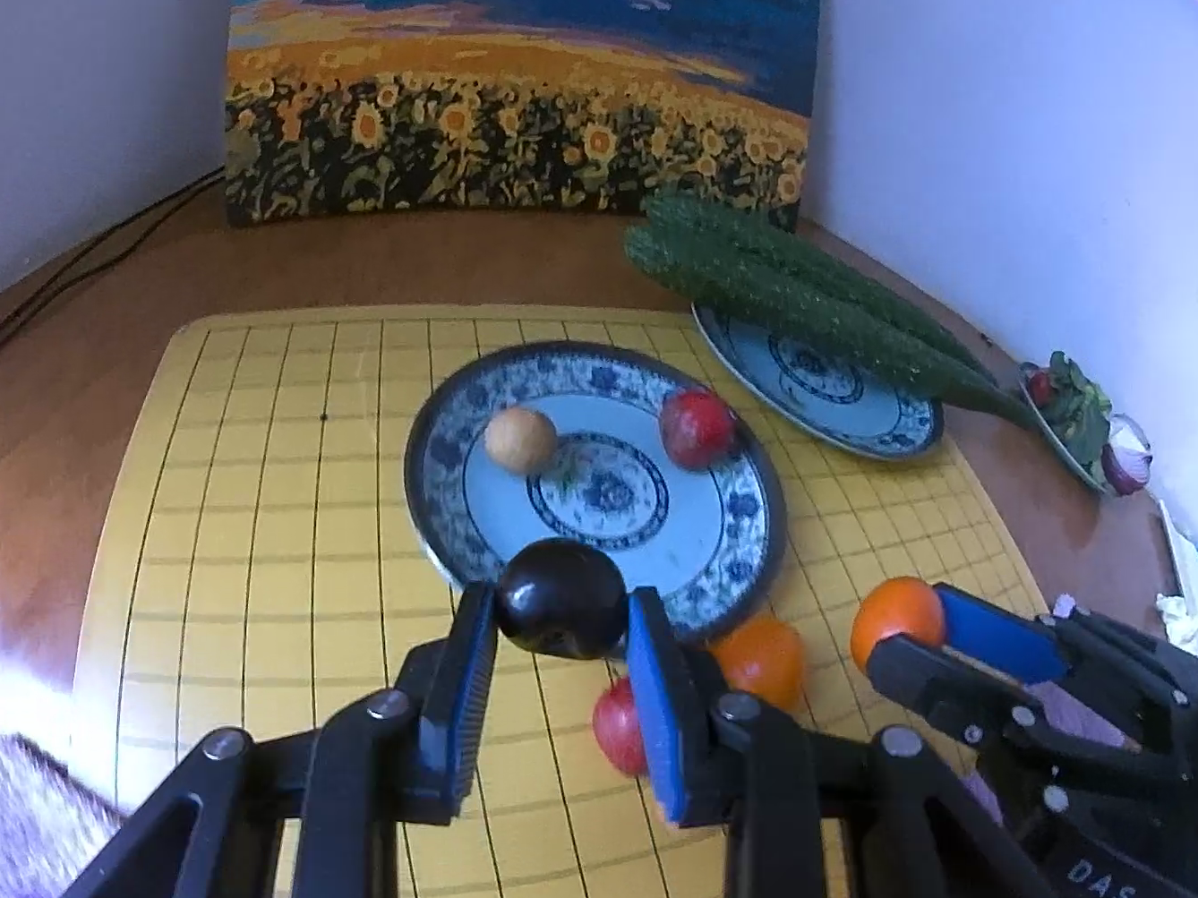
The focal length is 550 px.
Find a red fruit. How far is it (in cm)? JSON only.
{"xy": [697, 429], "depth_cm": 20.8}
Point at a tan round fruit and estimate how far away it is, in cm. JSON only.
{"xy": [521, 440], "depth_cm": 19.6}
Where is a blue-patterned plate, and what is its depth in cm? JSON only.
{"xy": [745, 565], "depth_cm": 19.4}
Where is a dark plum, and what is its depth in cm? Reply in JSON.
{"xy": [563, 598], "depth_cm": 11.1}
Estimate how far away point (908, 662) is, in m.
0.116
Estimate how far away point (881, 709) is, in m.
0.170
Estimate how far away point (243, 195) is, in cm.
30.1
